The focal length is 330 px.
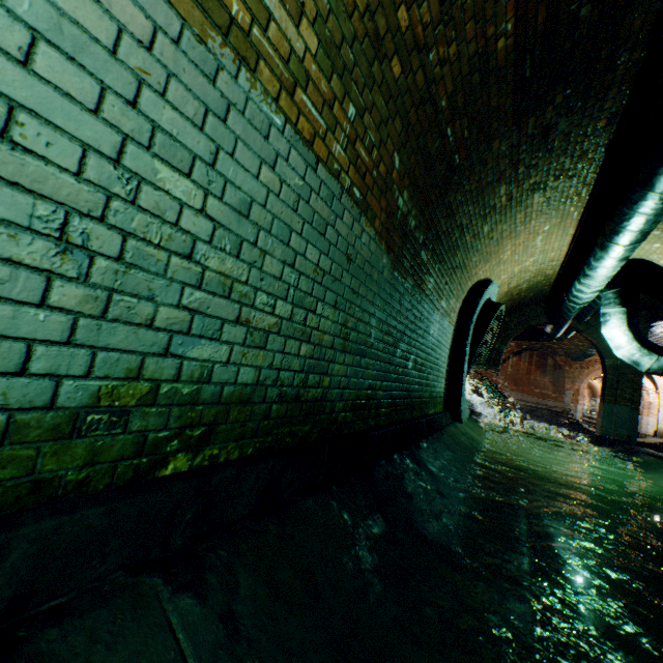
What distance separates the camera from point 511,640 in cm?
158

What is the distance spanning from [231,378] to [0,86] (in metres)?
1.13

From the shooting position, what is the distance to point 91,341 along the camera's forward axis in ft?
3.29

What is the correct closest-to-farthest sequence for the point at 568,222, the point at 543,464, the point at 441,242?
the point at 441,242
the point at 568,222
the point at 543,464

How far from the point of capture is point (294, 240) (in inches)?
70.3

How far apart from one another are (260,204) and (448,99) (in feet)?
7.99

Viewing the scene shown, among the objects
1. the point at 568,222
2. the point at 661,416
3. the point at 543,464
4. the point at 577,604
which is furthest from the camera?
the point at 661,416

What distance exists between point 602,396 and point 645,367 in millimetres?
5418

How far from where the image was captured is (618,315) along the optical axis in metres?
7.01

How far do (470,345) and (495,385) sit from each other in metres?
6.87

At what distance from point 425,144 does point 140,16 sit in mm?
2598

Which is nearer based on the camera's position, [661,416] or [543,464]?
[543,464]

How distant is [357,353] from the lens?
2.72m

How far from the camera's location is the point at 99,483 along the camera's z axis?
1080mm

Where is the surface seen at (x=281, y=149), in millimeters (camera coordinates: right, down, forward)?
(-241, -872, 1590)

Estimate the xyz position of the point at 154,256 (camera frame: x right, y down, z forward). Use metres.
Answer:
(-0.60, -0.26, 1.13)

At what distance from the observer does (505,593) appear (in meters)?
1.95

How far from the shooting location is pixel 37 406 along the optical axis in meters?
0.91

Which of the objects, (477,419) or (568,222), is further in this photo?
(477,419)

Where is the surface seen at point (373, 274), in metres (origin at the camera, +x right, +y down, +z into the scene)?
(0.35, -0.48, 2.75)

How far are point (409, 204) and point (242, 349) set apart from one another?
2368 mm

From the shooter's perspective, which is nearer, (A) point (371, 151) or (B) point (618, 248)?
(A) point (371, 151)

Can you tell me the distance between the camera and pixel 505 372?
25750mm
